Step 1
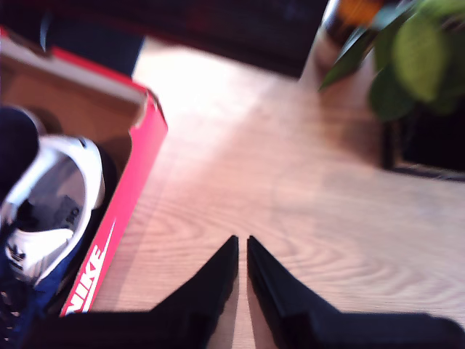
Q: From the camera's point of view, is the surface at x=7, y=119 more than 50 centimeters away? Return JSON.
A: {"answer": false}
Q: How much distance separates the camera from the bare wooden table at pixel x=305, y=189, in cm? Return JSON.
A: {"answer_cm": 36.4}
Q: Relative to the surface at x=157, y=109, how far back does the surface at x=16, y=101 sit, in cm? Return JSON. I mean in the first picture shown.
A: {"answer_cm": 7.7}
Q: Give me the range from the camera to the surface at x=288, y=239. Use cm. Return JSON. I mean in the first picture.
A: {"answer_cm": 35.4}
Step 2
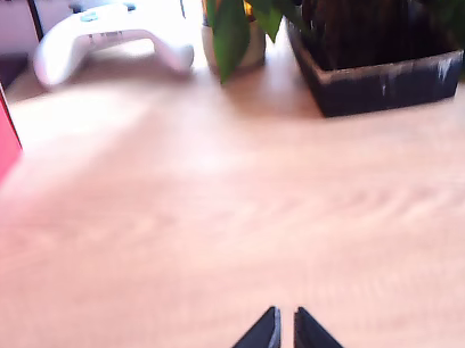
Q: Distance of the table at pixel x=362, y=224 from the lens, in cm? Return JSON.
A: {"answer_cm": 32.7}
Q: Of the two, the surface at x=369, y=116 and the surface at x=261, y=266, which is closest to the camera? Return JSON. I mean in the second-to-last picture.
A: {"answer": "surface at x=261, y=266"}
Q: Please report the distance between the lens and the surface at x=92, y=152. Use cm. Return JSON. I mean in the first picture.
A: {"answer_cm": 28.8}
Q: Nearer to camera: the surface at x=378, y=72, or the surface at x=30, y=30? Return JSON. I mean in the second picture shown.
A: {"answer": "surface at x=378, y=72"}
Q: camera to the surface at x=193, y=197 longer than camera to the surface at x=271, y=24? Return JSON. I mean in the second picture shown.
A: {"answer": false}
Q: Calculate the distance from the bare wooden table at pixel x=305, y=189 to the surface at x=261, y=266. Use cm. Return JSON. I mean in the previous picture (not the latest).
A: {"answer_cm": 27.2}
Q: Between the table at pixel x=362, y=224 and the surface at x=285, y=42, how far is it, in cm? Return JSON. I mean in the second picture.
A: {"answer_cm": 29.8}
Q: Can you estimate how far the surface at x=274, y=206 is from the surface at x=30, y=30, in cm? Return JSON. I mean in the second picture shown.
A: {"answer_cm": 38.9}
